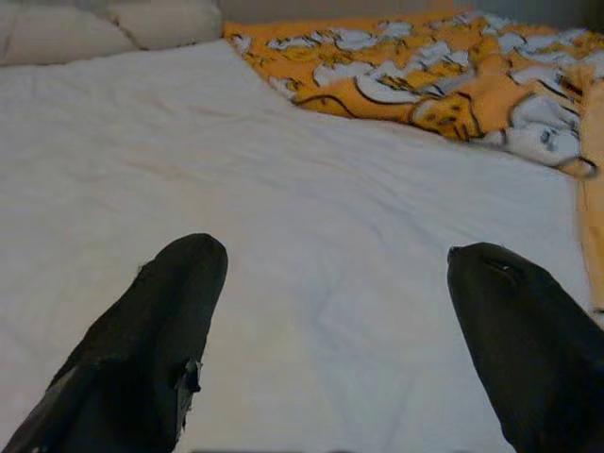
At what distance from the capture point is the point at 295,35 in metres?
1.086

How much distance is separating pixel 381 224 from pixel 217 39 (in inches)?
37.20

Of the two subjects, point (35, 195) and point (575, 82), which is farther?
point (575, 82)

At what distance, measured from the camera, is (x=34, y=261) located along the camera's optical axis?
0.408 meters

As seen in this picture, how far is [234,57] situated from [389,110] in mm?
533

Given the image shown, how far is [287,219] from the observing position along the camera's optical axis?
18.11 inches

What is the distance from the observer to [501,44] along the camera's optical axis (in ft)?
3.236

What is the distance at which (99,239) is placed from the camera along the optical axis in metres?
0.437

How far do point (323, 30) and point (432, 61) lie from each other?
1.305 ft

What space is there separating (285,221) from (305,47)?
0.710 m

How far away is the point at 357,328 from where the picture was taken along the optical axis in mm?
340

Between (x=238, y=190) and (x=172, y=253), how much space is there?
0.427m

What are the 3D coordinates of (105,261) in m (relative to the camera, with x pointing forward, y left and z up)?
(0.407, 0.215, -0.037)

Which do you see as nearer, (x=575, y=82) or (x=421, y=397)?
(x=421, y=397)

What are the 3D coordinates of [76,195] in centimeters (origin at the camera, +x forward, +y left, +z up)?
(50.6, 30.5, 4.2)

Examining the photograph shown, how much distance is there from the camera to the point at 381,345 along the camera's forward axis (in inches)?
12.84

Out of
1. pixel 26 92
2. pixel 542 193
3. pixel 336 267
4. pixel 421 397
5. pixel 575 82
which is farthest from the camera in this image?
pixel 26 92

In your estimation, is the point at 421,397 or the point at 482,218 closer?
the point at 421,397

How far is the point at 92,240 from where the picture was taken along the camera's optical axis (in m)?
0.435

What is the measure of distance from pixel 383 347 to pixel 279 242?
164mm

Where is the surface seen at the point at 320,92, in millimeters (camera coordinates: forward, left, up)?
(691, -24, 244)

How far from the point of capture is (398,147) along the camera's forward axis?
58.5cm

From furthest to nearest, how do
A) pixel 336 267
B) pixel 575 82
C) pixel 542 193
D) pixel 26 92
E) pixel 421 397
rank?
pixel 26 92 > pixel 575 82 > pixel 542 193 > pixel 336 267 > pixel 421 397
